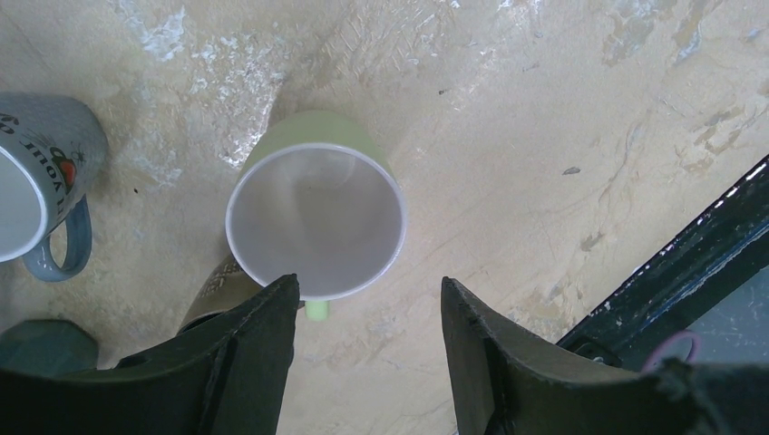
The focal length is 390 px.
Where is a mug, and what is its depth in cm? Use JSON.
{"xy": [52, 135], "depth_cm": 17.8}
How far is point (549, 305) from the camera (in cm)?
37.1
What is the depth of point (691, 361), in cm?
43.6
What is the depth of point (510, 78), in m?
0.260
